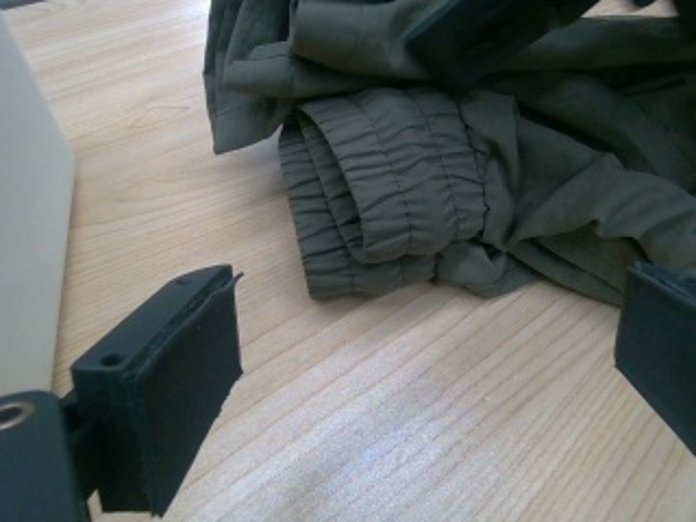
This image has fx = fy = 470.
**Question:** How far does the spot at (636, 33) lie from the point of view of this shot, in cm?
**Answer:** 15.6 centimetres.

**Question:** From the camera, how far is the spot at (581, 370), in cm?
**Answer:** 16.0 centimetres.

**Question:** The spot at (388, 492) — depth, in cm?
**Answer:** 13.9 centimetres.

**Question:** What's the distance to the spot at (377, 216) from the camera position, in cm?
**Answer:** 15.7 centimetres.

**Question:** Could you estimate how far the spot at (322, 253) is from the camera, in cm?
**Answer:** 17.4 centimetres.

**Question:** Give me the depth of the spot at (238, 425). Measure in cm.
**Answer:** 15.4 centimetres.

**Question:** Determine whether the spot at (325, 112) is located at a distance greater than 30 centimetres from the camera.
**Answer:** Nope.

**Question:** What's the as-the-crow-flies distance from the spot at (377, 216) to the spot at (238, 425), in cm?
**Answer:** 8.1 centimetres.

